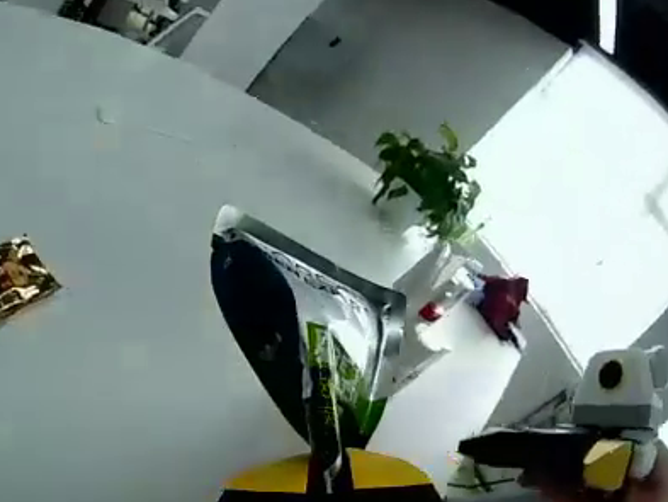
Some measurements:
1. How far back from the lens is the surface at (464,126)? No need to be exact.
It's about 2490 mm away.
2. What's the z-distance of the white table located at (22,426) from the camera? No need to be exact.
Maybe 123 mm.
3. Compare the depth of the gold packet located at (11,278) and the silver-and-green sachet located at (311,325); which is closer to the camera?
It looks like the silver-and-green sachet is nearer.
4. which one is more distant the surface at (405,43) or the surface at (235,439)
Farther: the surface at (405,43)
